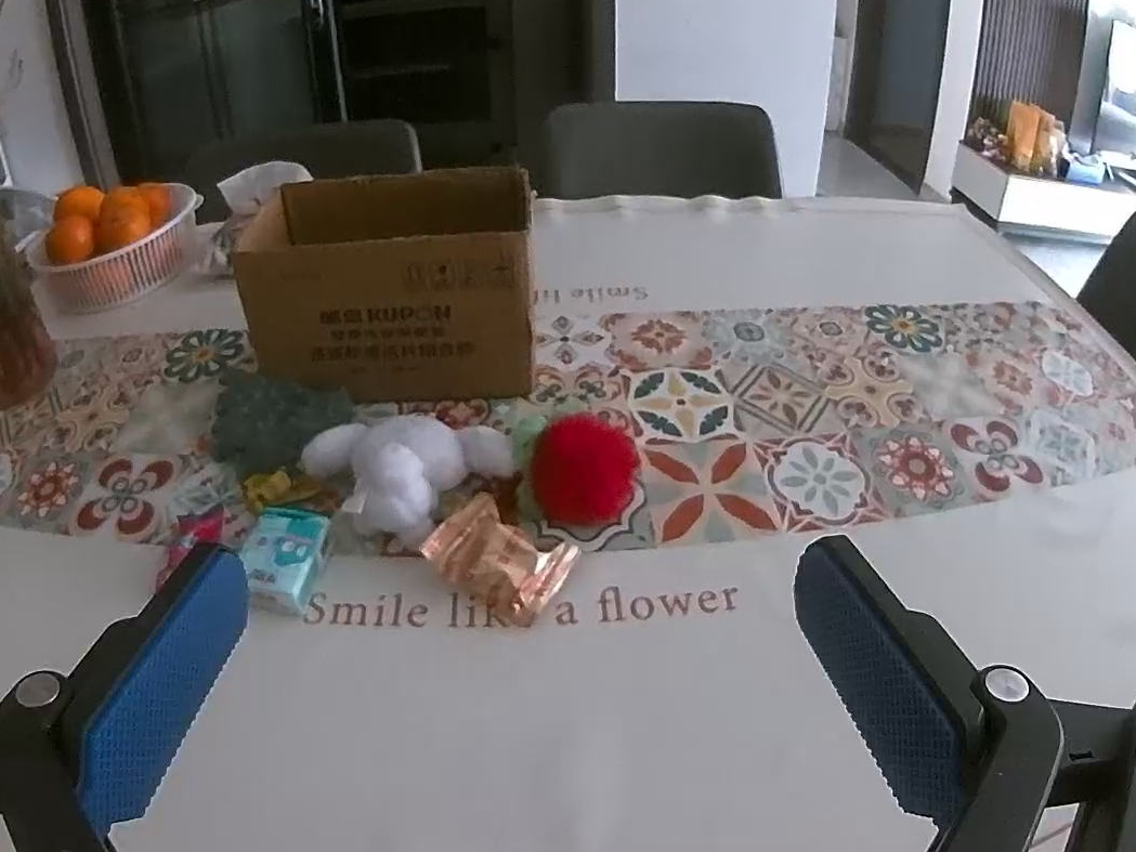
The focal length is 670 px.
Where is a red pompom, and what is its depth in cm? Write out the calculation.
Position in the image: (585, 458)
Edges: (573, 524), (593, 415)
Size in pixels = sqrt((593 - 573)^2 + (524 - 415)^2) = 111 px
True size ≈ 7.4 cm
Distance = focal length * true size / size in pixels = 670 * 7.4 / 111 = 44.7 cm
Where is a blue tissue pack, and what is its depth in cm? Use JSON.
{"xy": [284, 551], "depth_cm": 39.6}
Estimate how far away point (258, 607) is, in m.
0.389
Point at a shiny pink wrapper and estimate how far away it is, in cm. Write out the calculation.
Position in the image: (477, 551)
Edges: (447, 517), (554, 594)
Size in pixels = sqrt((554 - 447)^2 + (594 - 517)^2) = 132 px
True size ≈ 8.2 cm
Distance = focal length * true size / size in pixels = 670 * 8.2 / 132 = 41.6 cm
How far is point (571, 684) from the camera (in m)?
0.345
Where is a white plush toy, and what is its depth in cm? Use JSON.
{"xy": [404, 463], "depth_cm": 40.9}
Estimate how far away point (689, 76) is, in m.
1.555
